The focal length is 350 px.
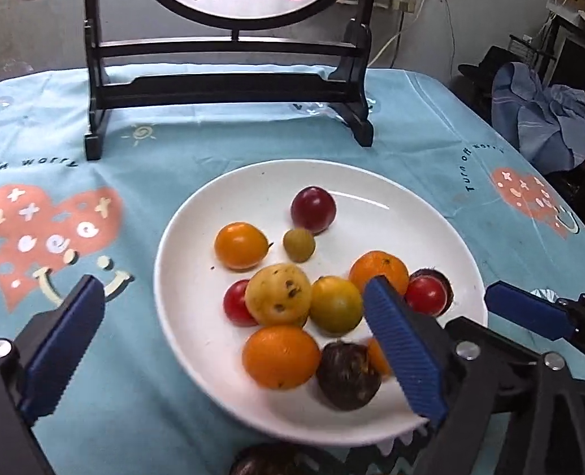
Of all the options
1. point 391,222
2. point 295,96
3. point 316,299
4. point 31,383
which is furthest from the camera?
point 295,96

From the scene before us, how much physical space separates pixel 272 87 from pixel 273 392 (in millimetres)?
365

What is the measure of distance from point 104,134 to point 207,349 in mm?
298

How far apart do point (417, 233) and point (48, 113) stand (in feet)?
1.591

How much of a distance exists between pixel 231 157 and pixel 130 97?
15.3 centimetres

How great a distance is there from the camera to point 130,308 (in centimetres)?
22.7

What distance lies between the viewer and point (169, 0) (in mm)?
309

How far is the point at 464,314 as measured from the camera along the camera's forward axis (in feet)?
0.824

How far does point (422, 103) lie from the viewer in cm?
55.3

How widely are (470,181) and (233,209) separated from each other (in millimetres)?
305

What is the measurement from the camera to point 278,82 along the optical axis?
0.421 metres

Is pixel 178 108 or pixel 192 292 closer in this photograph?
pixel 192 292

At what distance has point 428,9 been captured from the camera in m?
0.977

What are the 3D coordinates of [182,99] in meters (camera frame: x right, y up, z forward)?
(-0.134, 0.170, 0.389)

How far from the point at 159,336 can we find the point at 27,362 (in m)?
0.163

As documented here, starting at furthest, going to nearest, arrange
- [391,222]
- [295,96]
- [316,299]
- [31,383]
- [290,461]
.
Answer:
[295,96] → [391,222] → [316,299] → [290,461] → [31,383]

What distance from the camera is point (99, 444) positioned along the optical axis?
0.158 meters

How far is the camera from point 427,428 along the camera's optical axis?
204 millimetres

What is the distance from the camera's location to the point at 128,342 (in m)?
0.208

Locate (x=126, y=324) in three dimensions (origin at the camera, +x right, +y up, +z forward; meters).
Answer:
(-0.111, -0.064, 0.217)

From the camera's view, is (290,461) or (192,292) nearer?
(290,461)

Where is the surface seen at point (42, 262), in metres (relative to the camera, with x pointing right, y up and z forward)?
(-0.195, -0.028, 0.225)

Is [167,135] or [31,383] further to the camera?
[167,135]
